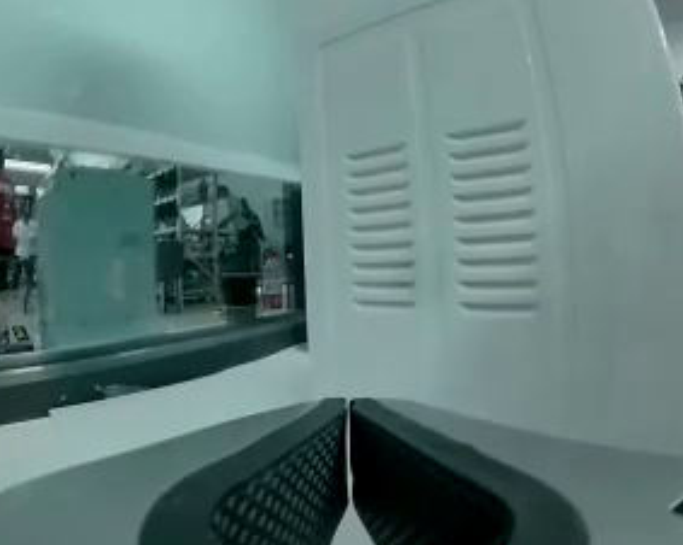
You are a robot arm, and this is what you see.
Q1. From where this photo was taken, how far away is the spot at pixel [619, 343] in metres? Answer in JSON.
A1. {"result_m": 0.175}

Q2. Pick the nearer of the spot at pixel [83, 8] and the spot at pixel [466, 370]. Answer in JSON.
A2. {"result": "spot at pixel [466, 370]"}

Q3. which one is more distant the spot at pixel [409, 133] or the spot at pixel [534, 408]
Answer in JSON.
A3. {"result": "spot at pixel [409, 133]"}

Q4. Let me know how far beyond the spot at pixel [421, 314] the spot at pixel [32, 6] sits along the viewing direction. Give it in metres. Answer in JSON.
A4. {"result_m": 0.129}

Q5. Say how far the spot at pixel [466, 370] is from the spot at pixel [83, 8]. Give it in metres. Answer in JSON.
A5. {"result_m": 0.756}

